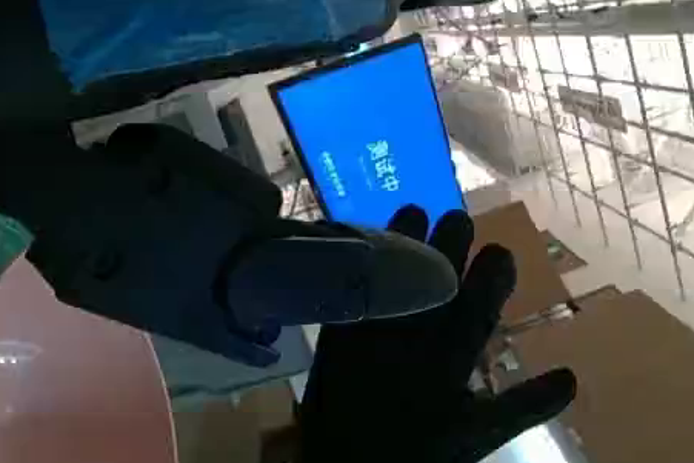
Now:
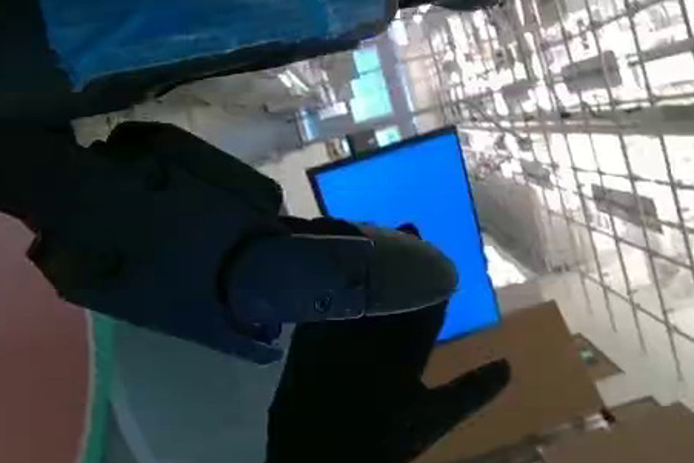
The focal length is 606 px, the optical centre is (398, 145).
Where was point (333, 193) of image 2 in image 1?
[298, 109]
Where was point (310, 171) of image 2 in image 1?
[272, 86]
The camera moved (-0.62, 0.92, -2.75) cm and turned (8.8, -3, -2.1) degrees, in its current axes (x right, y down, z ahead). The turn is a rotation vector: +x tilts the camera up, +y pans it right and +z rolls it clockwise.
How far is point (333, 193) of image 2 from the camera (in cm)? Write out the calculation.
In image 1: (298, 109)
Lens distortion: small
Corrected for the turn = (298, 109) rotated by (-8.8, 3, 2.1) degrees = (330, 199)
Disparity in y = 199 - 193 = 6 px, too small to triangulate
Estimated depth ~ 127.2 cm
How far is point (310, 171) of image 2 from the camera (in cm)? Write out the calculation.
In image 1: (272, 86)
Lens distortion: small
Corrected for the turn = (272, 86) rotated by (-8.8, 3, 2.1) degrees = (306, 175)
Disparity in x = 306 - 310 = -4 px, too small to triangulate
Estimated depth ~ 127.0 cm
